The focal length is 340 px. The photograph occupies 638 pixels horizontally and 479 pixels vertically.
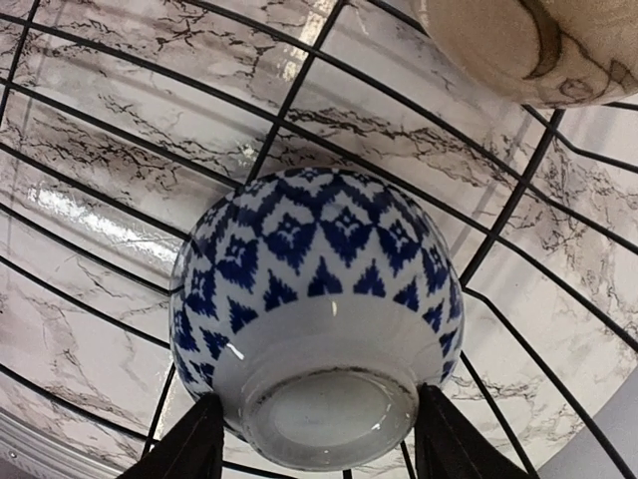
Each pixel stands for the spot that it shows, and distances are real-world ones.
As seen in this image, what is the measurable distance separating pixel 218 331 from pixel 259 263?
0.022 metres

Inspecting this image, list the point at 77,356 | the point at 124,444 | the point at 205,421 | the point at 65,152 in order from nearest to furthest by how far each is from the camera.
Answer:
the point at 205,421 < the point at 65,152 < the point at 77,356 < the point at 124,444

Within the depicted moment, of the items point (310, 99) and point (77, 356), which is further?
point (77, 356)

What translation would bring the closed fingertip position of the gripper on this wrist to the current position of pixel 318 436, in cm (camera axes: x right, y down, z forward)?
(0.1, 0.6, -0.5)

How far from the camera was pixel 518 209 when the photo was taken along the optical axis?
0.152 m

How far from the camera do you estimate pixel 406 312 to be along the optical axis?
8.6 cm

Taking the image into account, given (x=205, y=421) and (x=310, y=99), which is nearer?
(x=205, y=421)

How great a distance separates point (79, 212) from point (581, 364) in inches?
14.28

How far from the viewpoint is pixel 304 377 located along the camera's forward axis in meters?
0.078

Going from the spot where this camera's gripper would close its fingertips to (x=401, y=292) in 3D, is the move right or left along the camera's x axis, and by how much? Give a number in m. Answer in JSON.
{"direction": "right", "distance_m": 0.022}

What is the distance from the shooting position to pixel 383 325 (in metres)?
0.083

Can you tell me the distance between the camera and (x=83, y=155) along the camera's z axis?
0.128 m

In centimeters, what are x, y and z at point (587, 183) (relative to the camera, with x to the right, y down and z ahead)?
(15.6, -3.0, 14.8)

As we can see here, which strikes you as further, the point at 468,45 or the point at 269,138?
the point at 269,138

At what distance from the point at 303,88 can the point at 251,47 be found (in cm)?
2.6

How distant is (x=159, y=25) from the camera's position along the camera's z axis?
111 mm

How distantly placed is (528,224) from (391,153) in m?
0.087

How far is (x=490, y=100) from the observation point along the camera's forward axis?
13.0cm

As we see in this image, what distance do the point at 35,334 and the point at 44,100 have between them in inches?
5.64

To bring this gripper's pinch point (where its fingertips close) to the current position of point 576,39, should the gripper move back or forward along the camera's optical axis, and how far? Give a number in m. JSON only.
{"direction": "back", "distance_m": 0.037}

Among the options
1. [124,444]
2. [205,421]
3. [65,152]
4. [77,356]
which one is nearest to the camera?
[205,421]

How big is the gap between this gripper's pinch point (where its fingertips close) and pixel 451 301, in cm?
5.3

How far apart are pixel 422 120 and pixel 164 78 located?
10.7cm

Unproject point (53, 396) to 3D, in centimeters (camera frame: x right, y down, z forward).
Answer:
(-19.0, 11.7, 18.5)

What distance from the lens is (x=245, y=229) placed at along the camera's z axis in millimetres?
92

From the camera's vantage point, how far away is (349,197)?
96mm

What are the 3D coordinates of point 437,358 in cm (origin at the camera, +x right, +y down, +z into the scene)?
(3.7, 3.6, 9.3)
